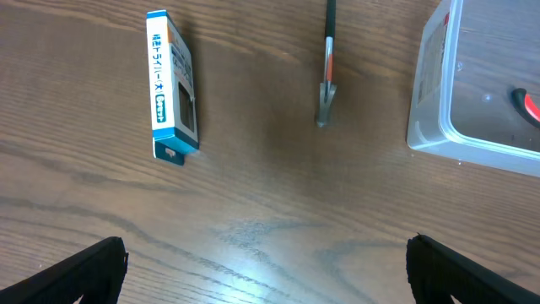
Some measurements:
**Question:** Do you know how far the fingertips are from the blue-and-white box near (175, 135)? Use mm.
**Answer:** 184

